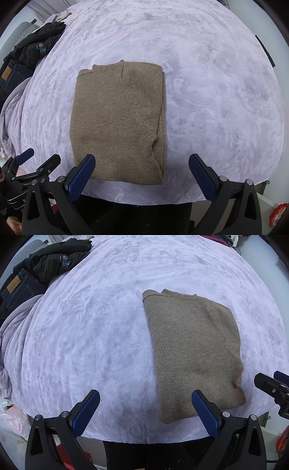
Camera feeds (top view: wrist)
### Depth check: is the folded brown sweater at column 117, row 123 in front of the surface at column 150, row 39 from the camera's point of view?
yes

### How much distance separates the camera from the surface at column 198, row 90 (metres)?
I'd say 0.222 m.

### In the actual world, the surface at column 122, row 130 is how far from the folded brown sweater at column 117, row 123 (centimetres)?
Around 1.7 cm, point to point.

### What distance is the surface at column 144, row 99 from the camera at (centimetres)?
Somewhere near 20.7 cm.

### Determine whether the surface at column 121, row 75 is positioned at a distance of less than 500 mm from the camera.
yes

